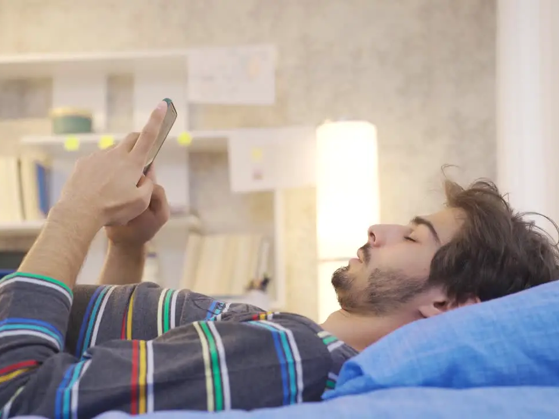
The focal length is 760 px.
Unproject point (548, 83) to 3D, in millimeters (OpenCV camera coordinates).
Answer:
(635, -298, 1817)

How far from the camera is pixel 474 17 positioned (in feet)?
9.85

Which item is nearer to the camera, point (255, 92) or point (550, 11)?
point (550, 11)

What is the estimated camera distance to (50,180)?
2988 millimetres

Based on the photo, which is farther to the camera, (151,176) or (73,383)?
(151,176)

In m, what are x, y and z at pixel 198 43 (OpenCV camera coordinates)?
(-0.33, -0.67, 3.07)

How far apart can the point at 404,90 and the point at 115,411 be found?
96.1 inches

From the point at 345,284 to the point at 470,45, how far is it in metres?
2.06

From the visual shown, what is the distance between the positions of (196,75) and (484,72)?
1116mm

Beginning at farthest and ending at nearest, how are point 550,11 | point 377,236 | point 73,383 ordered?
point 550,11 > point 377,236 > point 73,383

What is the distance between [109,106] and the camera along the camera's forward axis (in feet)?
10.0

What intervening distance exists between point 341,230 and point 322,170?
22cm

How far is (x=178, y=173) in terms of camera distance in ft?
9.80

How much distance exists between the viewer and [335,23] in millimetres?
3044

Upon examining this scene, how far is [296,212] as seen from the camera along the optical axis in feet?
9.76

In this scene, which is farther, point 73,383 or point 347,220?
point 347,220

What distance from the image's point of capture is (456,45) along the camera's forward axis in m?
2.99

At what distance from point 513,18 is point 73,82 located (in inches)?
67.5

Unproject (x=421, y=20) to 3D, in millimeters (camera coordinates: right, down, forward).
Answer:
(563, -750, 3022)

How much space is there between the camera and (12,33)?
10.2 ft

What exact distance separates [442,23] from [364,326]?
2.14 metres

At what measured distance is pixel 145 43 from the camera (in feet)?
10.1

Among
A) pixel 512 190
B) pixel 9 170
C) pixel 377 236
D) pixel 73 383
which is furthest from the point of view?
pixel 9 170
